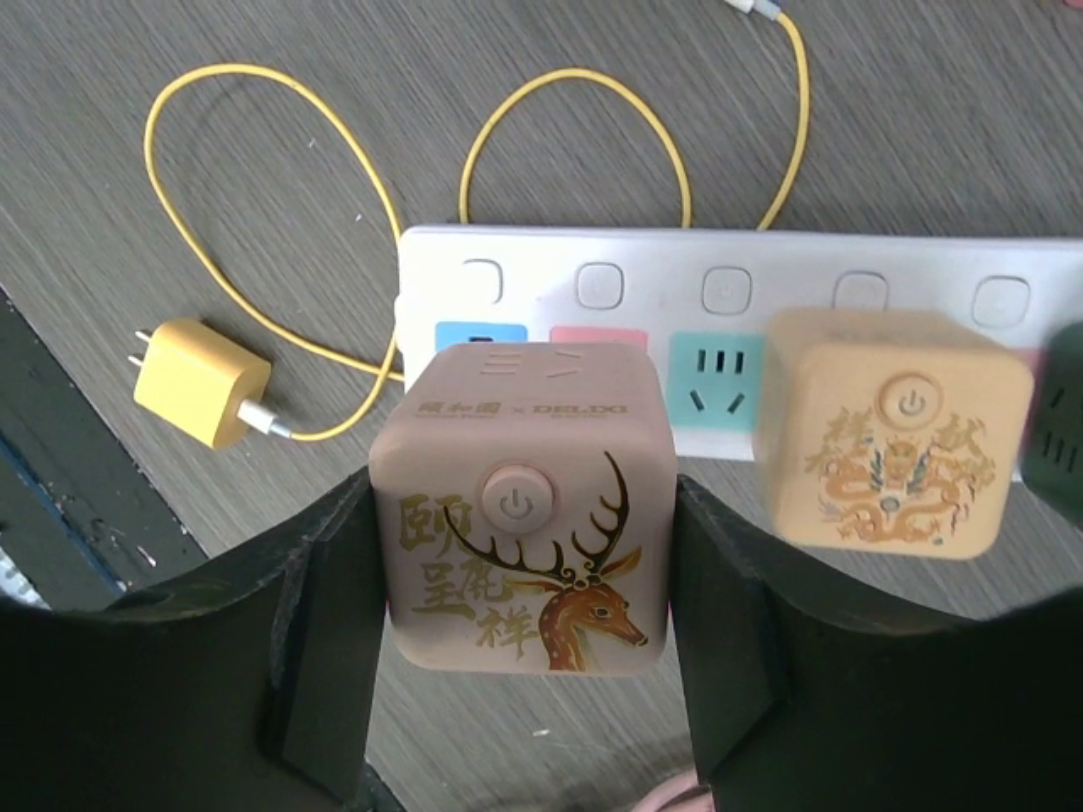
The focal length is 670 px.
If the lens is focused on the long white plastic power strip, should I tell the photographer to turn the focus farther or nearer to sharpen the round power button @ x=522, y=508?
nearer
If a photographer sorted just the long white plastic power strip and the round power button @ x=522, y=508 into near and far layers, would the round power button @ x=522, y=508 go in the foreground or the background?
the foreground
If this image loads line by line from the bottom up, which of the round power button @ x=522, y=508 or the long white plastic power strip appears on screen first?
the round power button
